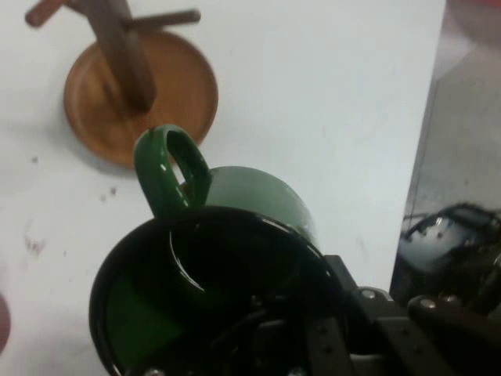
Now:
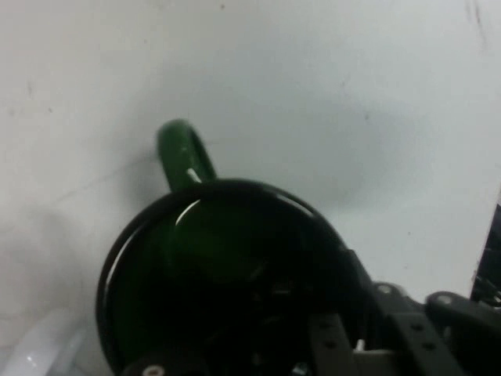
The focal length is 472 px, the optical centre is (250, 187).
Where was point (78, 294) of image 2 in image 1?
out of view
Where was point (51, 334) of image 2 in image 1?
out of view
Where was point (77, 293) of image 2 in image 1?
out of view
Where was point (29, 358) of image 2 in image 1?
out of view
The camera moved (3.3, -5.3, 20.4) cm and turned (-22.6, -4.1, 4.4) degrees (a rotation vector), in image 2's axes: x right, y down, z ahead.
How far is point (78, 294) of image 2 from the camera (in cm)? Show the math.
Same point in image 1: out of view, so can't triangulate
Depth by eye ≈ 25.6 cm
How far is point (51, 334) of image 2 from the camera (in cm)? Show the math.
Same point in image 1: out of view, so can't triangulate
Depth by eye ≈ 20.4 cm
